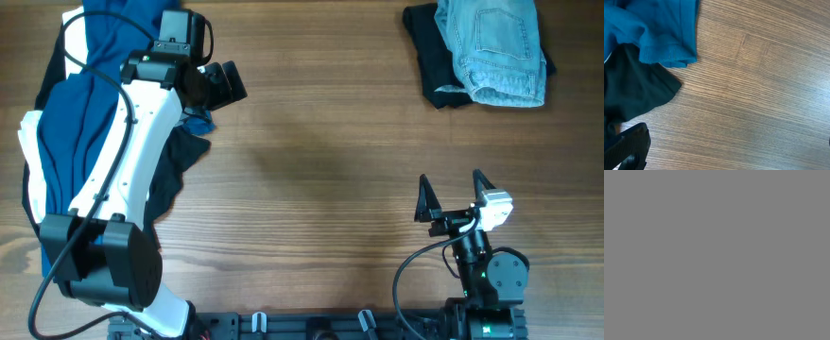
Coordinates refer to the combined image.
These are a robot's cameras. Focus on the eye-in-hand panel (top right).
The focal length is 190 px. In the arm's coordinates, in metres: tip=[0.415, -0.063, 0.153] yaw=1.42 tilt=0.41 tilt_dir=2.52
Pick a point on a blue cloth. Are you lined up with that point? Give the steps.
Blue cloth: pixel (615, 14)
Going straight down, the gripper lands at: (717, 79)
Error right in the picture: about -0.100 m
Error up in the picture: about 0.074 m
Picture right, in the arm's axes = (cos(yaw), sin(yaw)) = (cos(1.42), sin(1.42)) = (0.150, 0.989)
Picture up, in the arm's axes = (-sin(yaw), cos(yaw)) = (-0.989, 0.150)
Move = error right * picture right + error up * picture up = -0.100 * (0.150, 0.989) + 0.074 * (-0.989, 0.150) = (-0.088, -0.088) m
New position = tip + move = (0.415, -0.063) + (-0.088, -0.088) = (0.327, -0.151) m
Distance to move = sqrt((-0.088)^2 + (-0.088)^2) = 0.124 m
Lined up (within 0.02 m)? 0.124 >= 0.02, so no
